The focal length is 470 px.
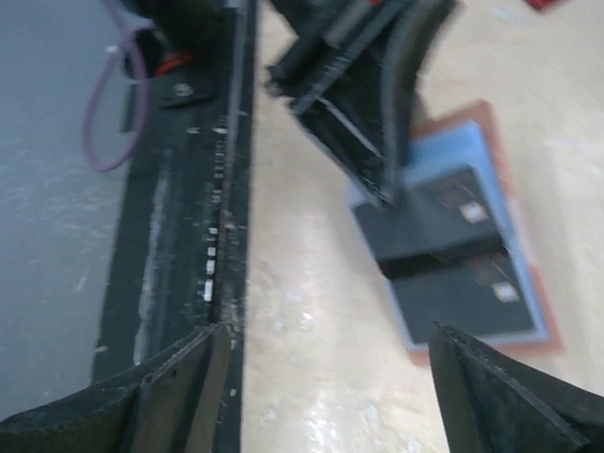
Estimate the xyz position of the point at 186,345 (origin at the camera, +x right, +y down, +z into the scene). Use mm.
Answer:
(-30, 31, 123)

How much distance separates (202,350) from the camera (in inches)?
4.97

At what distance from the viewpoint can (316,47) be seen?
243 mm

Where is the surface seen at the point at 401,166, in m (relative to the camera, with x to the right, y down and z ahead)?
(0.058, -0.035, 0.269)

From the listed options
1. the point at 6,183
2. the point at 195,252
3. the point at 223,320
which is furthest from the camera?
the point at 6,183

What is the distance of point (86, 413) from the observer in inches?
3.05

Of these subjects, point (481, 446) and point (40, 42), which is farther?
point (40, 42)

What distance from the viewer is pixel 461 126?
0.263m

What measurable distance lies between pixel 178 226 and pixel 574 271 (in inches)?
13.45

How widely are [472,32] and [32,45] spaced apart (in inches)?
23.03

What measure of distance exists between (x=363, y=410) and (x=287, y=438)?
62 millimetres

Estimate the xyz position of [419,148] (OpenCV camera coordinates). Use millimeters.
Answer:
(70, -47, 274)

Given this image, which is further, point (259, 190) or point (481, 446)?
point (259, 190)

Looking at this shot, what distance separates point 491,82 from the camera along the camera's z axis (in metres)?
0.394

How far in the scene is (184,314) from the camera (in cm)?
41.5

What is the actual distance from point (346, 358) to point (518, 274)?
149mm

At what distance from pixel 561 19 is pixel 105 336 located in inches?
19.52

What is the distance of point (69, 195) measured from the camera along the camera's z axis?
0.521 m

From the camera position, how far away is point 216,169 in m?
0.466

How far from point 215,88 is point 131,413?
0.461 meters

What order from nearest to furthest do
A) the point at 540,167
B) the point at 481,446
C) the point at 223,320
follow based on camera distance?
the point at 481,446 → the point at 540,167 → the point at 223,320

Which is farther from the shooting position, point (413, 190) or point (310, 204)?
point (310, 204)

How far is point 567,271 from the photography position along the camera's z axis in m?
0.316
